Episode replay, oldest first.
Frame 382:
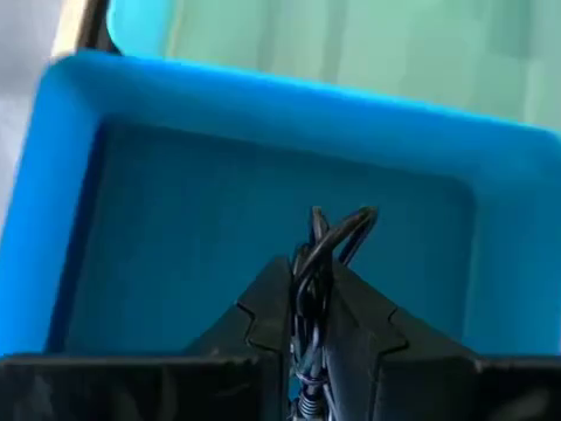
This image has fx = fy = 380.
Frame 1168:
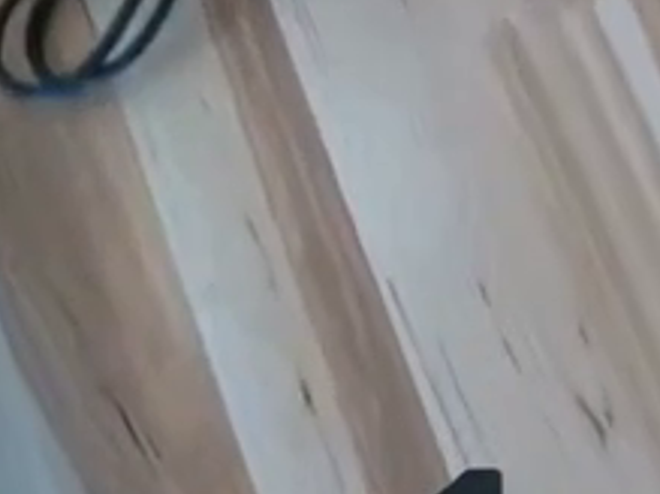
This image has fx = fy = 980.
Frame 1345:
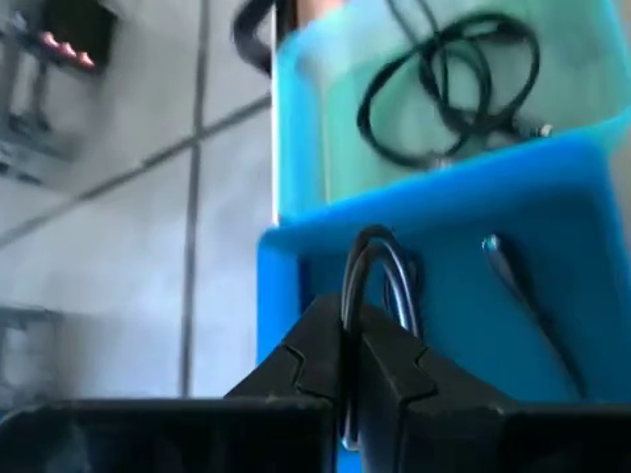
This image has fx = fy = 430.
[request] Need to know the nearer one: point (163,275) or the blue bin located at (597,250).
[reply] The blue bin located at (597,250).
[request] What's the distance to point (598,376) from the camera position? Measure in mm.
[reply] 257 millimeters.
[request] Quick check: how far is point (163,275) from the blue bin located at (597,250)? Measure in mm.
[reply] 2096 millimeters.
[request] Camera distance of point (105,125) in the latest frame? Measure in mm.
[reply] 3006 millimeters.
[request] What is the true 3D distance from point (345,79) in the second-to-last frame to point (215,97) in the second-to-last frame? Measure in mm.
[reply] 33 millimeters.
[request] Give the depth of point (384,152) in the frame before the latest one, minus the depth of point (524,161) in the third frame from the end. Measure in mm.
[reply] 57 millimeters.
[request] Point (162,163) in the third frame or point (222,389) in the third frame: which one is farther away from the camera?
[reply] Point (162,163) in the third frame.
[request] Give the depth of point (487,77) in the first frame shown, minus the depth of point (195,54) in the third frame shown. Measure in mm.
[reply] -2205 millimeters.
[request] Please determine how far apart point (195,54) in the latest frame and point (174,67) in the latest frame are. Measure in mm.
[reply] 206 millimeters.
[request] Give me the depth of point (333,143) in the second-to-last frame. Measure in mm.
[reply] 259 millimeters.
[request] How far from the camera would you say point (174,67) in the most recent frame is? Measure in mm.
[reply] 2577 millimeters.
